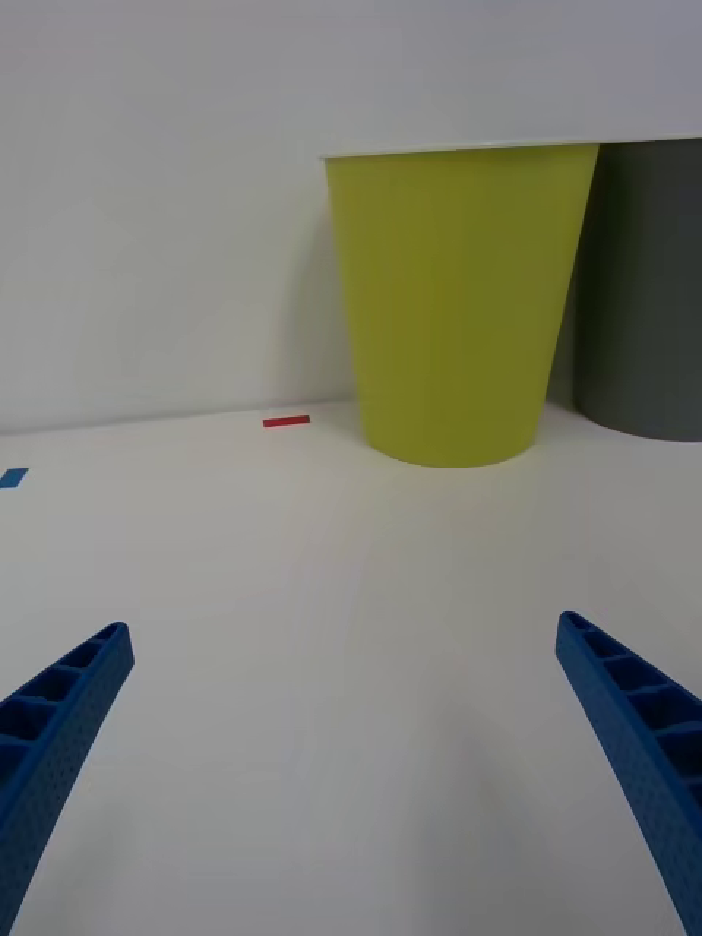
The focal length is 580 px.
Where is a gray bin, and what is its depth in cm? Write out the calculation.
Pixel: (639, 265)
Opposite edges: (638, 144), (638, 435)
Size in pixels = 435 - 144 = 291 px
True size: about 22.8 cm
Distance = focal length * true size / size in pixels = 580 * 22.8 / 291 = 45.4 cm
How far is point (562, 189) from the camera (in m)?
0.37
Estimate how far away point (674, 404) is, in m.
0.47
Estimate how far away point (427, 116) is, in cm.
49.3
